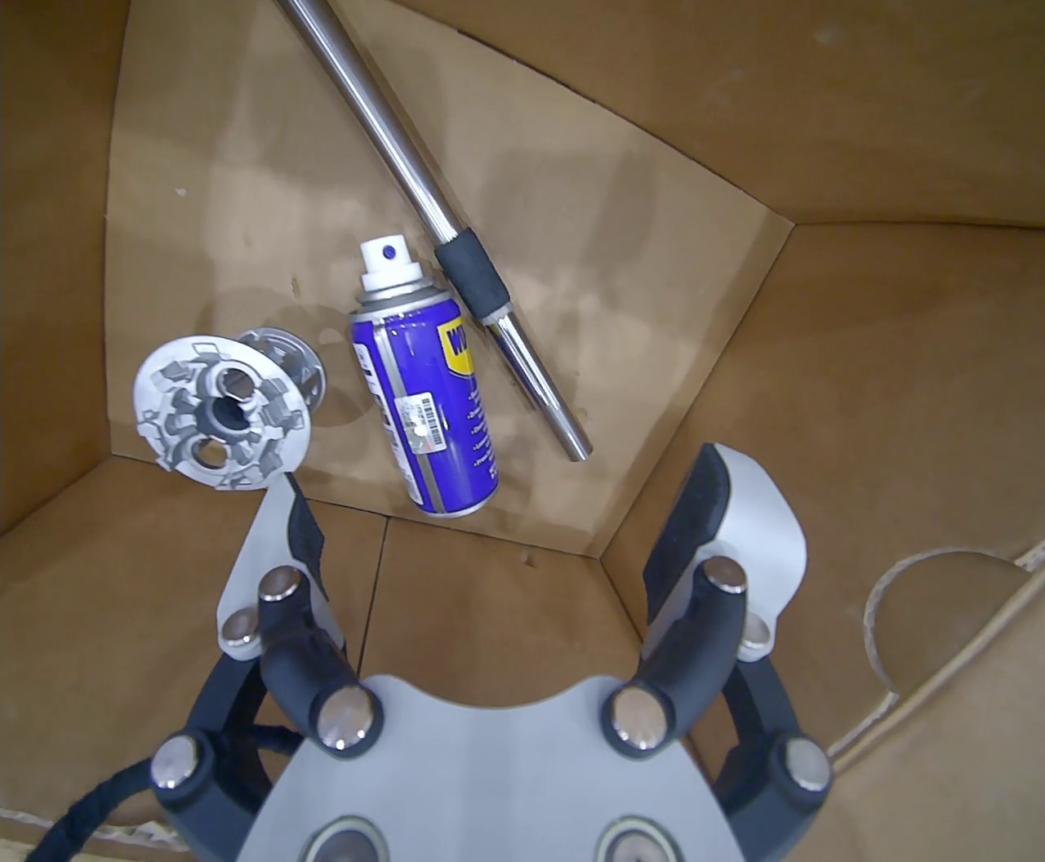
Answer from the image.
Is the width of the spray can above 2.4 centimetres?
[A] Yes
[B] No
Answer: [A] Yes
Length of the spray can (longest side)?
[A] 12.2 centimetres
[B] 7.4 centimetres
[C] 20.0 centimetres
[D] 4.5 centimetres
Answer: [A] 12.2 centimetres
Work out how far the silver ribbed metal wheel at (220, 409) is from the long shiny metal tube at (393, 138).
[A] 6.8 centimetres
[B] 2.3 centimetres
[C] 3.9 centimetres
[D] 11.8 centimetres
Answer: [D] 11.8 centimetres
